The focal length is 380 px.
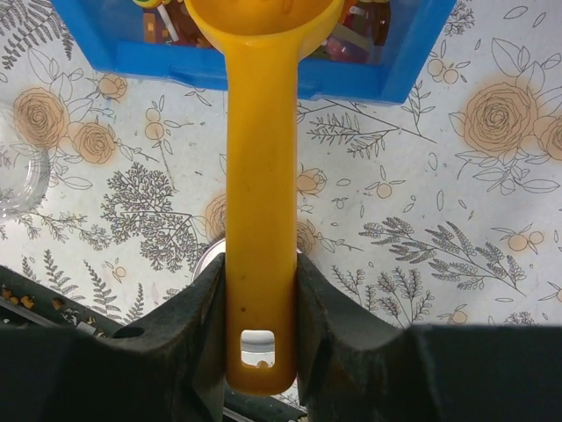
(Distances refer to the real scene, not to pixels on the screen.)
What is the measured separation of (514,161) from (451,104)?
5.1cm

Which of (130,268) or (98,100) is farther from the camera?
(130,268)

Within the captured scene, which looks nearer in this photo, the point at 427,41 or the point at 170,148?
the point at 427,41

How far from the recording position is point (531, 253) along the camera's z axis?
0.243 metres

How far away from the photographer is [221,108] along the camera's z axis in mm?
238

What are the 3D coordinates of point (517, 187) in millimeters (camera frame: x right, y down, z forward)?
(144, -14, 236)

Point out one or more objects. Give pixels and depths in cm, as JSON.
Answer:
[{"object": "handle", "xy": [260, 202], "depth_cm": 11.4}]

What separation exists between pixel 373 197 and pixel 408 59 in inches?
4.09

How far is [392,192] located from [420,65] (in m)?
0.099

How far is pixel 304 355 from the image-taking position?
0.097 meters

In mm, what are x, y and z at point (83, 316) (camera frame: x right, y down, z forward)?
(-156, 84, 291)

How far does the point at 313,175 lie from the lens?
0.795 ft

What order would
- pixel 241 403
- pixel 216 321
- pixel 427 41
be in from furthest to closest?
pixel 241 403 → pixel 427 41 → pixel 216 321

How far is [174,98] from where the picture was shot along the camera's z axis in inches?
9.38

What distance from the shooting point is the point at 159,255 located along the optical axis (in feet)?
0.850

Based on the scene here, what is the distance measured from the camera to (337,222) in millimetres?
247

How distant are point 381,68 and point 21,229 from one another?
260 millimetres

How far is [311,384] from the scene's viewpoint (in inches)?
3.32
